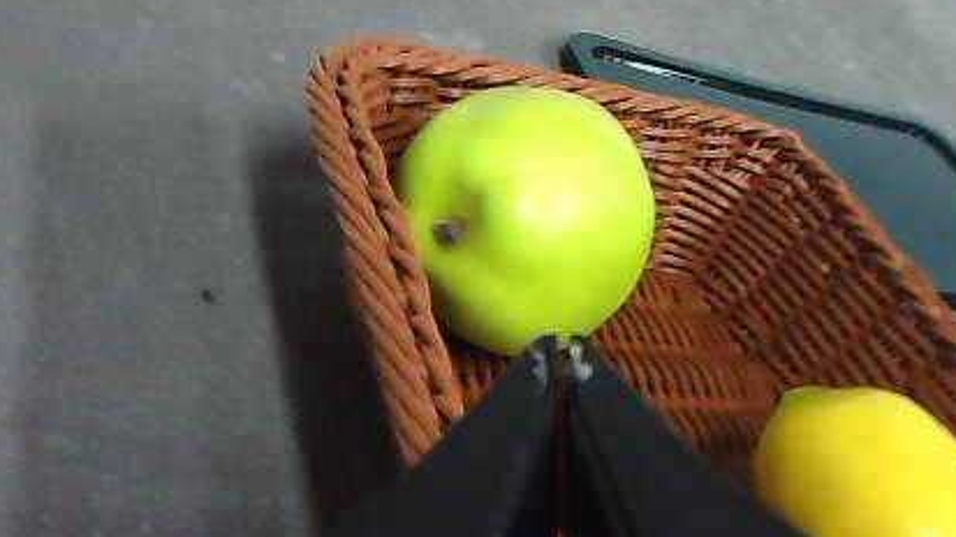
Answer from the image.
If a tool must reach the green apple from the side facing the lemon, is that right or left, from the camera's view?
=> right
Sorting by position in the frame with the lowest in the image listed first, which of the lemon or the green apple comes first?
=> the lemon
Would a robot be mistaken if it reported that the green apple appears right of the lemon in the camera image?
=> yes
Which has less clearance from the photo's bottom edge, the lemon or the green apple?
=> the lemon
